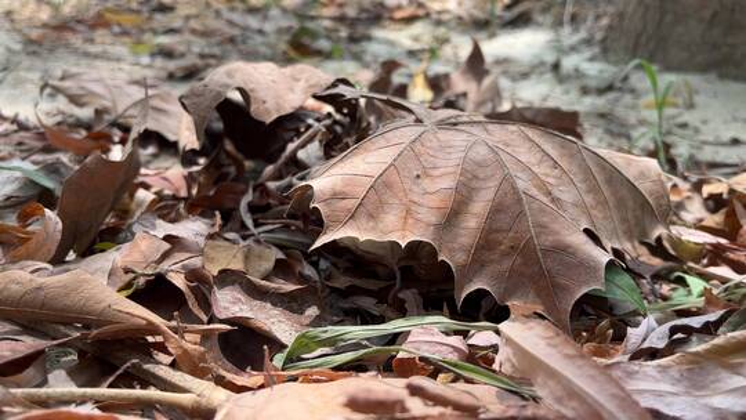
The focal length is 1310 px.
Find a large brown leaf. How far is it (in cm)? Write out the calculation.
Location: (493, 203)
Edge pixels: (308, 181), (665, 228)
Size in pixels = sqrt((665 - 308)^2 + (228 - 181)^2) = 360 px
Real size ≈ 15.3 cm
Distance from the camera = focal length * real size / size in pixels = 1310 * 15.3 / 360 = 55.7 cm
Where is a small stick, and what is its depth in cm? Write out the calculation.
Location: (293, 151)
Edge pixels: (257, 183), (333, 119)
Size in pixels = sqrt((333 - 257)^2 + (183 - 119)^2) = 99 px
Real size ≈ 5.1 cm
Distance from the camera = focal length * real size / size in pixels = 1310 * 5.1 / 99 = 67.5 cm
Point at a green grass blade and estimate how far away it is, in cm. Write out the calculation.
Location: (434, 359)
Edge pixels: (288, 365), (533, 393)
Size in pixels = sqrt((533 - 288)^2 + (393 - 365)^2) = 247 px
Real size ≈ 8.8 cm
Distance from the camera = focal length * real size / size in pixels = 1310 * 8.8 / 247 = 46.7 cm
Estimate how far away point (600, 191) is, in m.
0.593
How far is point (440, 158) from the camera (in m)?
0.573
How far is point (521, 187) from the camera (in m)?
0.560
